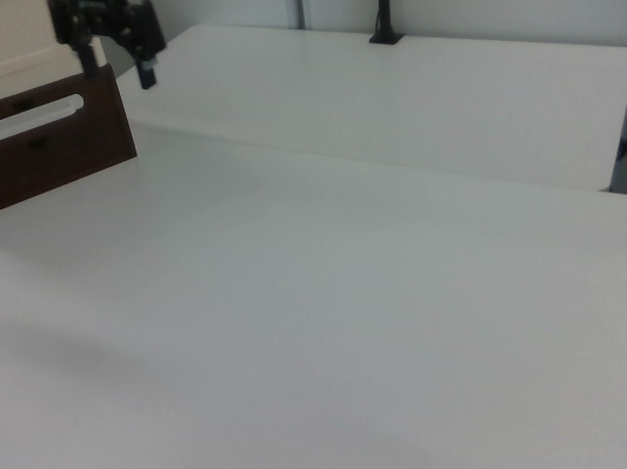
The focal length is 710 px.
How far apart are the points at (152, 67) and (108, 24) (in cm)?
7.0
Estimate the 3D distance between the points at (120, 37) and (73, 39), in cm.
8.7
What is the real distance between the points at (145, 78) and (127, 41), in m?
0.05
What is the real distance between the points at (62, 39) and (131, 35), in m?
0.11
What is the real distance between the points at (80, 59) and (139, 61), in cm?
9.7
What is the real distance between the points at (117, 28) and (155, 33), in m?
0.04
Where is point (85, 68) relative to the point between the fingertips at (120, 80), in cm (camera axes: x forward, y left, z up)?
0.6, 4.5, 1.6
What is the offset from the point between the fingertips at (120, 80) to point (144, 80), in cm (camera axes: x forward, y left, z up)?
-3.5, -3.6, -0.5
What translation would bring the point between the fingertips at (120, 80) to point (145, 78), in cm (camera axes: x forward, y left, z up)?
-3.5, -3.7, -0.2
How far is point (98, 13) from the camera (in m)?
0.81
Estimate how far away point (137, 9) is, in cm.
78.8
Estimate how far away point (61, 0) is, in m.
0.85
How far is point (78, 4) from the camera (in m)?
0.83
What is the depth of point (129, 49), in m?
0.83
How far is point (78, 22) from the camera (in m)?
0.84
